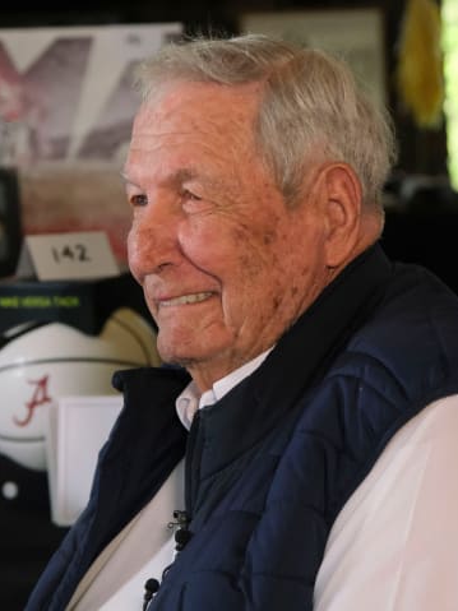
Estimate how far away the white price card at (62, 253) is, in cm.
217.6
